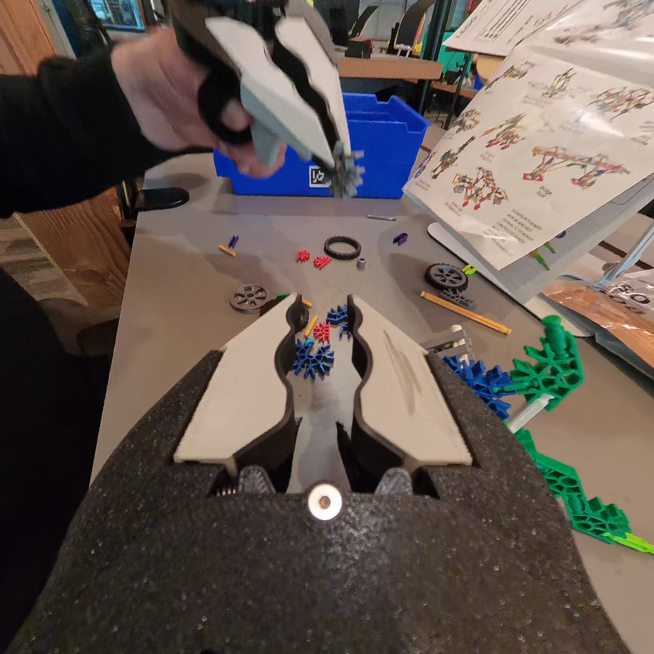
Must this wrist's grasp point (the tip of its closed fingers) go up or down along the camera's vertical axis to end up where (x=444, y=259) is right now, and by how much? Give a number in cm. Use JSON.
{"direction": "up", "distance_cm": 6.7}

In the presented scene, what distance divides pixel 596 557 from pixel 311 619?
198mm

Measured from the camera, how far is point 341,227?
0.376 m

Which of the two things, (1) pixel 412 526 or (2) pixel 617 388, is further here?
(2) pixel 617 388

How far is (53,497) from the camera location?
0.614 ft

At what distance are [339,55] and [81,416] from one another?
94.4 cm

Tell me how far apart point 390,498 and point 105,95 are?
331 mm

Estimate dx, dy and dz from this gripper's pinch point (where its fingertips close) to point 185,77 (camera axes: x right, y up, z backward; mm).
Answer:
(-94, 149, -28)

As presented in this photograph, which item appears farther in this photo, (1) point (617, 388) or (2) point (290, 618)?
(1) point (617, 388)

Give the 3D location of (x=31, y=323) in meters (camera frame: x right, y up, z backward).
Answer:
(-0.233, 0.003, -0.216)

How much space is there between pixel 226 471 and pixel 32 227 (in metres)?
0.853

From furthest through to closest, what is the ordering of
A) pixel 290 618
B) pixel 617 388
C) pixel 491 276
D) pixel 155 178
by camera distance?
pixel 155 178, pixel 491 276, pixel 617 388, pixel 290 618

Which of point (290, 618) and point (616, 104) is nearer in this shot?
point (290, 618)

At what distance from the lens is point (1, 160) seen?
236 mm

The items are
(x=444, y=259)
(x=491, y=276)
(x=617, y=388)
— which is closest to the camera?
(x=617, y=388)

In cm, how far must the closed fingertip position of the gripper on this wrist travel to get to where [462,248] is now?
27.3

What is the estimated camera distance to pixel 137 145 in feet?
0.814

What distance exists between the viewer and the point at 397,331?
10.5cm

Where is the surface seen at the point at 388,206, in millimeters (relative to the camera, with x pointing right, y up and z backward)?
(96, 189, -428)

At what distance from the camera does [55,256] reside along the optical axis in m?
0.651

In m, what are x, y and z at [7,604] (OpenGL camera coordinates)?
(-0.177, -0.153, -0.152)

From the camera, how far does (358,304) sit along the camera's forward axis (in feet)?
0.408

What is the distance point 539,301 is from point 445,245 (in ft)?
0.402

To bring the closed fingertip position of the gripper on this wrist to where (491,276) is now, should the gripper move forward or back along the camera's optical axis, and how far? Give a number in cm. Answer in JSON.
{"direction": "forward", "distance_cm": 15.7}

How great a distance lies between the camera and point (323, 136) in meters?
0.153

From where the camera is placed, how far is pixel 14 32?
0.427 meters

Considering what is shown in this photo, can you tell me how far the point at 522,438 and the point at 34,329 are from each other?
0.342 metres
